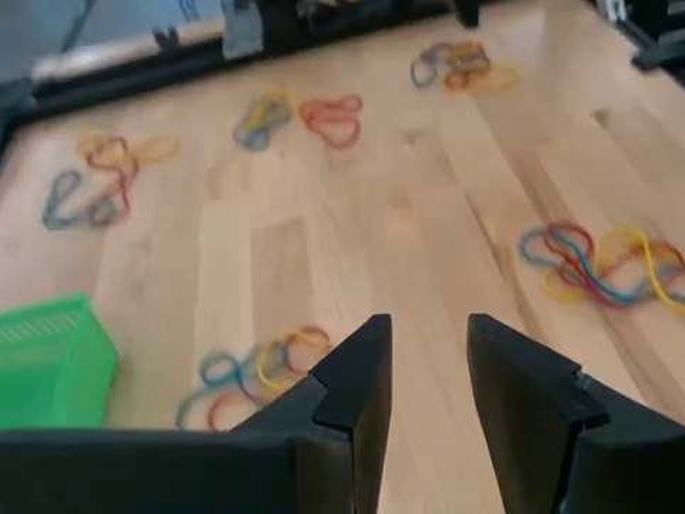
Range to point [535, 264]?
32.6 centimeters

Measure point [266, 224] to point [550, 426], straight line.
37.3 centimeters

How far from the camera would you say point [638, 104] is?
40.1 centimeters

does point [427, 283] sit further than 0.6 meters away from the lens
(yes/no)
no

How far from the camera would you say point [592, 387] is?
6.5 centimeters

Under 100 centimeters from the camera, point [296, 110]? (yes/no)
yes

